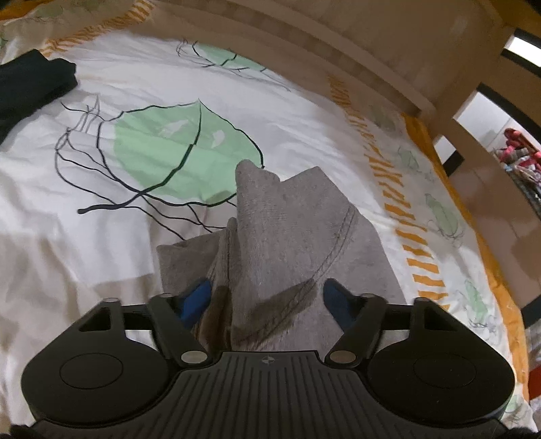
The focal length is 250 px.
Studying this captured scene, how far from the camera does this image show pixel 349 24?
0.751 m

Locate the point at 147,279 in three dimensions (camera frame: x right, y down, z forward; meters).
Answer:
(-0.092, 0.039, 0.174)

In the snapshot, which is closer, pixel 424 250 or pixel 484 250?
pixel 424 250

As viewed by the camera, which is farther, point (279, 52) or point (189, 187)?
point (279, 52)

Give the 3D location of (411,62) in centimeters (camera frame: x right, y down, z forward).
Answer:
(66.2, -76.3, 84.7)

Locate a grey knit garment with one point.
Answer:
(291, 230)

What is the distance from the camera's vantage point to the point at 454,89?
85.7cm

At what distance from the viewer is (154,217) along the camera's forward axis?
21.5 centimetres

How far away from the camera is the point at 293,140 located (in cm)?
43.3

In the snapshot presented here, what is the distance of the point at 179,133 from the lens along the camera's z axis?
0.322m

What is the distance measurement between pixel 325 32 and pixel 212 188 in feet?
3.053

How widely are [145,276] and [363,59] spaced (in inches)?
44.25

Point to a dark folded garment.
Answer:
[30, 84]

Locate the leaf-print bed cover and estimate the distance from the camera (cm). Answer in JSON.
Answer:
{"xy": [101, 257], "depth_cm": 16.6}

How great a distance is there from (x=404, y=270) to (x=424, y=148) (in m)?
0.802

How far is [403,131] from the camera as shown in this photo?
0.885m

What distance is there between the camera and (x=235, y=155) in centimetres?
33.7

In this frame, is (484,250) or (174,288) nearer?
(174,288)

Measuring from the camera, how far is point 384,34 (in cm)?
76.4

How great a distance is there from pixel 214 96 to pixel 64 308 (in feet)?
1.368
